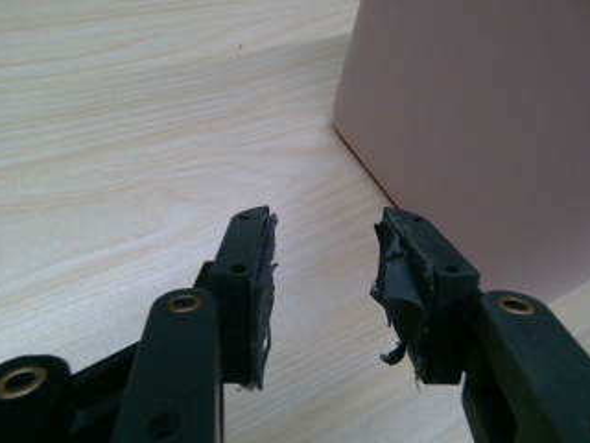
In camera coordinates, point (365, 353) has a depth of 16.1 cm.
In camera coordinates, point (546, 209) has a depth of 13.3 cm.
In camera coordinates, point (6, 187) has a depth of 17.9 cm.
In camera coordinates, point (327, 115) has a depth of 24.0 cm.
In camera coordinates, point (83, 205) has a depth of 18.0 cm.
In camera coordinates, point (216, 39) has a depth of 26.7 cm.
